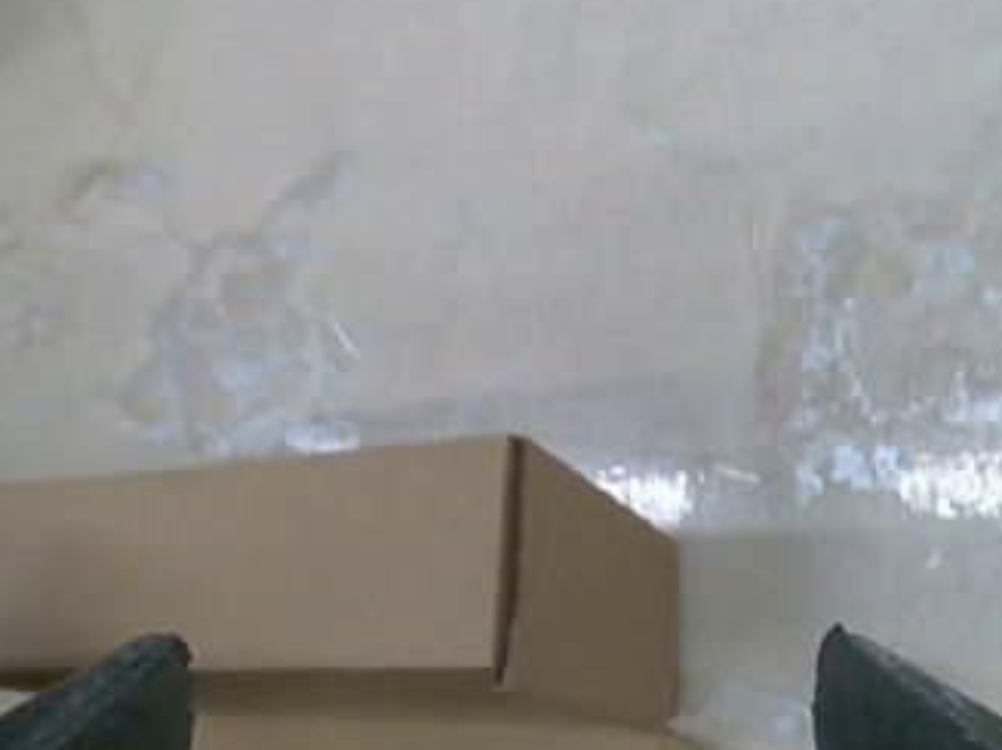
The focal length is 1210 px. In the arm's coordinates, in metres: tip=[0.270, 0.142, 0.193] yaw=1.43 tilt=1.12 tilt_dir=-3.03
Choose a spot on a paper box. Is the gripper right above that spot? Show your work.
Paper box: at (299, 560)
Going straight down, the gripper lands at: (828, 700)
Gap right in the picture ≈ -0.089 m
Gap up in the picture ≈ 0.028 m
Picture right, in the arm's axes = (cos(yaw), sin(yaw)) = (cos(1.43), sin(1.43)) = (0.140, 0.990)
Picture up, in the arm's axes = (-sin(yaw), cos(yaw)) = (-0.990, 0.140)
Move = gap right × picture right + gap up × picture up = -0.089 × (0.140, 0.990) + 0.028 × (-0.990, 0.140) = (-0.040, -0.084) m
Goal = tip + move = (0.270, 0.142) + (-0.040, -0.084) = (0.230, 0.058) m
Length of the move = √((-0.040)² + (-0.084)²) = 0.093 m
Lined up (within 0.02 m)? 0.093 ≥ 0.02, so no
